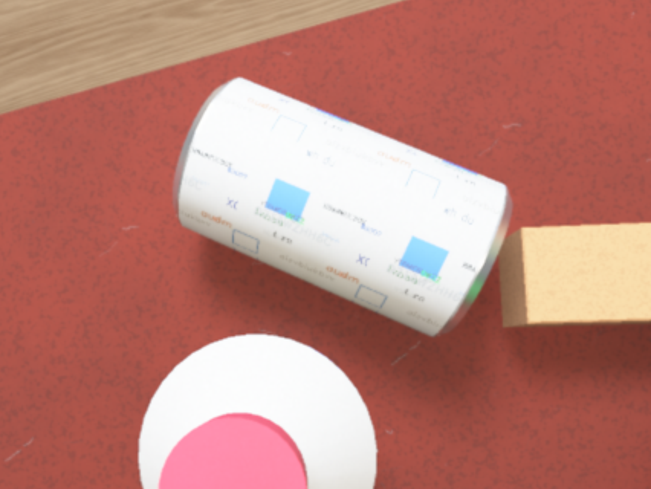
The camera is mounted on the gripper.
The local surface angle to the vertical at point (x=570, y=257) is 90 degrees.
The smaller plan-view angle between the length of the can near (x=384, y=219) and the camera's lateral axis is 24 degrees.
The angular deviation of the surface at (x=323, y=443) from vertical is 32 degrees.
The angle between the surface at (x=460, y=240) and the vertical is 88 degrees.
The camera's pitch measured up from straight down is 10 degrees.
